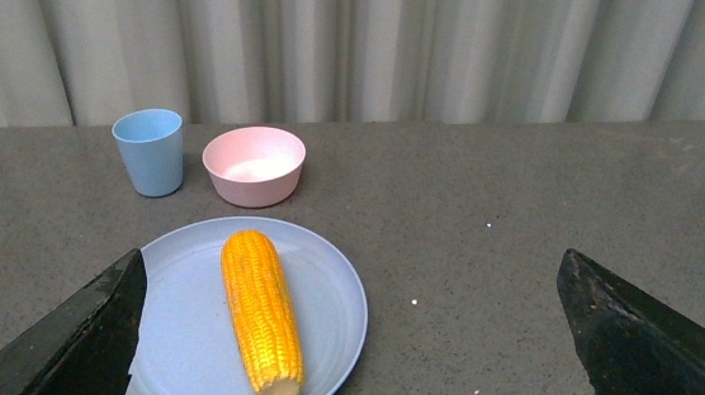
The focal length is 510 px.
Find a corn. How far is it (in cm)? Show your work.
Location: (263, 314)
Endpoints: (233, 323), (293, 310)
Span in pixels = sqrt((293 - 233)^2 + (323 - 310)^2) = 61 px
Real span ≈ 4.7 cm
Distance = focal length * real span / span in pixels = 510 * 4.7 / 61 = 39.3 cm
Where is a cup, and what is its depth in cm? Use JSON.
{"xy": [150, 152], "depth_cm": 55.0}
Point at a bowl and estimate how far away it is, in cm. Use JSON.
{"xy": [255, 163], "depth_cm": 63.6}
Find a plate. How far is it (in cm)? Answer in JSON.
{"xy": [325, 334], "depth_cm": 40.4}
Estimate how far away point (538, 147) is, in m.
0.674
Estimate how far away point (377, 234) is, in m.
0.523
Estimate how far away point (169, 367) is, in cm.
38.5
